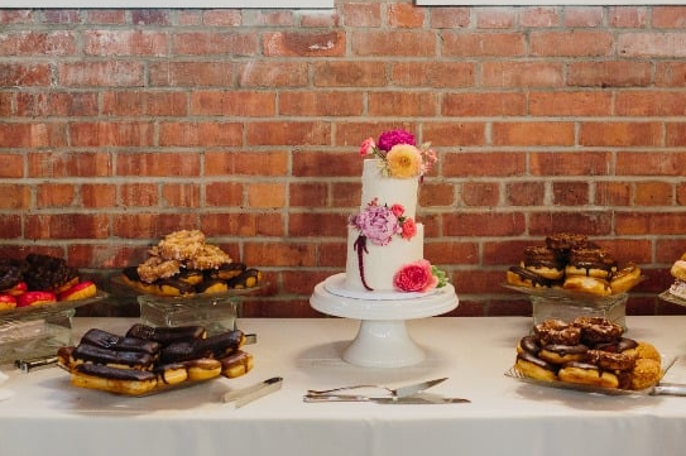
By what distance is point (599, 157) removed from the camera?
251 cm

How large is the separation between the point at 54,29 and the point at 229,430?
51.6 inches

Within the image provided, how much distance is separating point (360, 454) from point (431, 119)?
3.47 feet

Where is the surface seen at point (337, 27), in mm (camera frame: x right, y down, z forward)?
(-14, -571, 2459)

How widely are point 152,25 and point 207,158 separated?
1.33ft

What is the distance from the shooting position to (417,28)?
2.45 meters

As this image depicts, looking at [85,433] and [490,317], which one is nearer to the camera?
[85,433]

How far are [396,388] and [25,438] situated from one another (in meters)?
0.77

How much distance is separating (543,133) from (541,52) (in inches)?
9.1

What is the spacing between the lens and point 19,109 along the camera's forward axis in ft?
8.24

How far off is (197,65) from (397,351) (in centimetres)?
100

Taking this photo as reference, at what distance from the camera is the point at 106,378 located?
1.86 m

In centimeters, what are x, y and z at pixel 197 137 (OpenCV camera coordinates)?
(-42, -26, 251)

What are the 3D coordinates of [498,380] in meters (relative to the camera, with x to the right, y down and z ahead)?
(0.35, 0.34, 2.00)

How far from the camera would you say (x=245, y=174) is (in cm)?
253

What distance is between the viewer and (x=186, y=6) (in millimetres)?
2433

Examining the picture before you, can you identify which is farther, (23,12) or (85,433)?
(23,12)

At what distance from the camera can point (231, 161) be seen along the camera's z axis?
8.28ft

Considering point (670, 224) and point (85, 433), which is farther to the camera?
point (670, 224)

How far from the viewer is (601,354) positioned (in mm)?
1839

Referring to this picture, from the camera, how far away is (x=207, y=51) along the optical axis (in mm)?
2476
